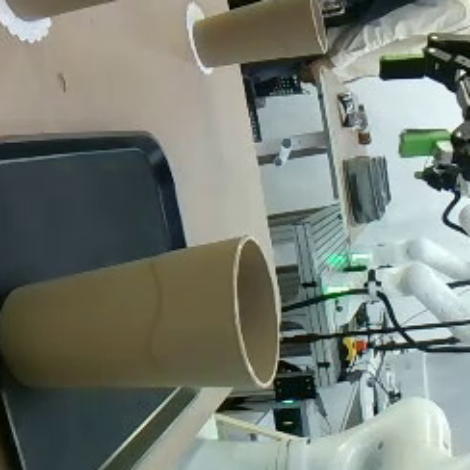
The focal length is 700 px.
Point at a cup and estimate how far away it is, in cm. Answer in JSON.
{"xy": [183, 318], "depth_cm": 36.5}
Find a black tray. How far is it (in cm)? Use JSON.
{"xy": [47, 207], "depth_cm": 47.8}
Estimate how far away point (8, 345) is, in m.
0.41
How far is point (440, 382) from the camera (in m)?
2.41
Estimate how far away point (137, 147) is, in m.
0.62
